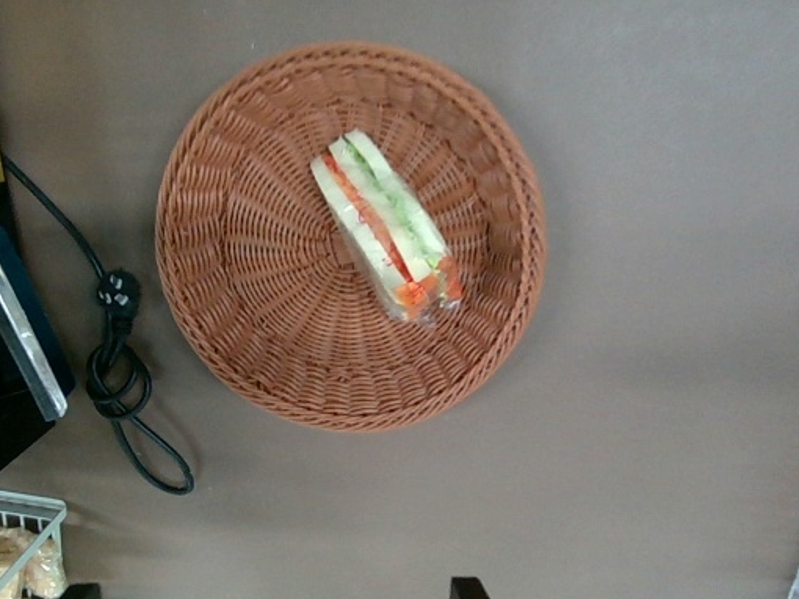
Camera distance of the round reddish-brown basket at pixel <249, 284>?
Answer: That's 515 mm.
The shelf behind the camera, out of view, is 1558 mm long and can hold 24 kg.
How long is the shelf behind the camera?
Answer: The shelf is 1558 mm long.
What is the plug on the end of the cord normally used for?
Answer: Connecting an appliance to mains electricity
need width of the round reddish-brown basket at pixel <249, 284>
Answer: Around 290 mm, I'd say.
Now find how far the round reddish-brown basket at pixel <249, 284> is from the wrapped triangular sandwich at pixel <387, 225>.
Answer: approx 164 mm
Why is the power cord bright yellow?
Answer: It isn't yellow; it's black.
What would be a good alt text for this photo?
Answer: A wrapped sandwich lies in a round woven basket on a plain surface, with a knotted cable to the left.
